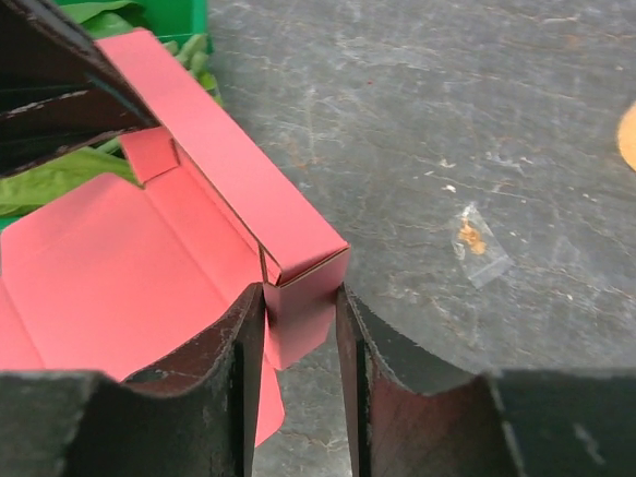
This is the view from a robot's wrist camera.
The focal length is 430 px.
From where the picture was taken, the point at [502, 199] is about 14.8 in away.
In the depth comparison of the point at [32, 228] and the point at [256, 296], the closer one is the point at [256, 296].
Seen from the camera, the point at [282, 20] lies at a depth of 17.5 in.
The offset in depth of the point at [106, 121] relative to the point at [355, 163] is -8.5 in.
